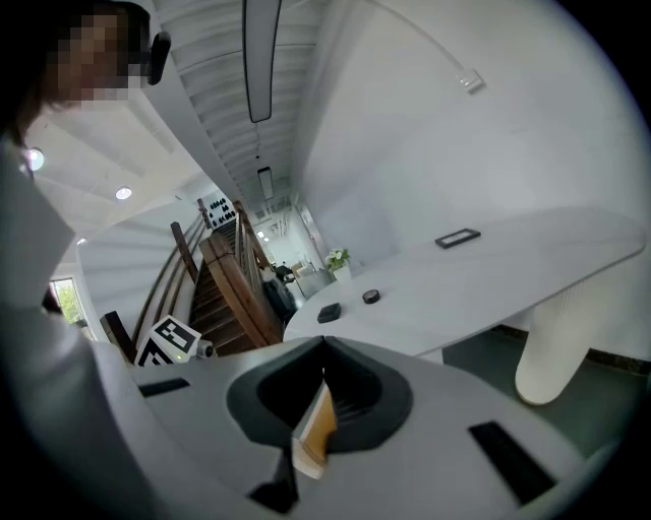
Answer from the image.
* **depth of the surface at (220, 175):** 170 cm
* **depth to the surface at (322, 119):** 124 cm
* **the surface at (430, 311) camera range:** 27 cm
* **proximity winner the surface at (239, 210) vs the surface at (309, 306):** The surface at (309, 306)
